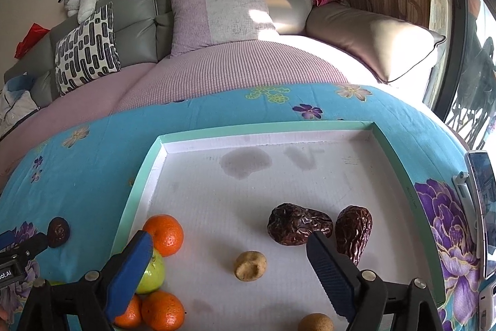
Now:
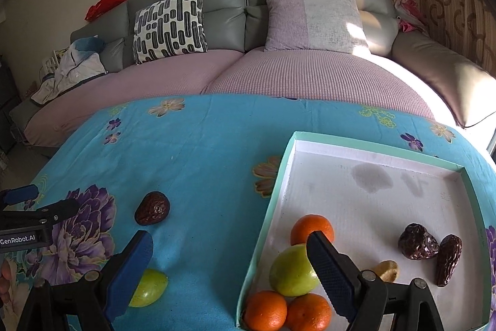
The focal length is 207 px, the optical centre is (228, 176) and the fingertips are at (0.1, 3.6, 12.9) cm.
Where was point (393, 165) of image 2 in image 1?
[274, 142]
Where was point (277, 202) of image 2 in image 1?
[138, 208]
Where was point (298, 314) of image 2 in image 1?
[145, 311]
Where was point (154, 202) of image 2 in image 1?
[54, 226]
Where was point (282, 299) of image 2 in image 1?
[136, 297]
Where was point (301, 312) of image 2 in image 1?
[146, 309]
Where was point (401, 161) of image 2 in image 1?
[283, 136]
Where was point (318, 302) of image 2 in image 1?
[159, 299]
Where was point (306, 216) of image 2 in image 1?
[150, 217]
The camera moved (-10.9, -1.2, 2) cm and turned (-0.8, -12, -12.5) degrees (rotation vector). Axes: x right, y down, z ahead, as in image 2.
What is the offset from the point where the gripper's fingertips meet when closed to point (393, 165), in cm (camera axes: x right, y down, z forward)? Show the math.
Same point in image 1: (274, 142)
Lens distortion: too large to triangulate
Depth by eye ≈ 21.7 cm
Right of the camera ≈ 22.7 cm
Down from the camera ≈ -1.5 cm
From the fingertips = (right, down, depth) - fingertips = (22.7, -1.5, 21.7) - (0.1, 3.6, 12.9) = (22.6, -5.1, 8.8) cm
Would the fingertips close on that exact spot? no
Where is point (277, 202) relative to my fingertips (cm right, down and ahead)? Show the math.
Same point in image 1: (138, 208)
Lens distortion: too large to triangulate
Depth by eye ≈ 20.9 cm
Right of the camera ≈ 5.1 cm
Down from the camera ≈ 2.7 cm
From the fingertips = (right, down, depth) - fingertips = (5.1, 2.7, 20.9) - (0.1, 3.6, 12.9) = (5.0, -0.9, 8.0) cm
Would the fingertips close on that exact spot? no
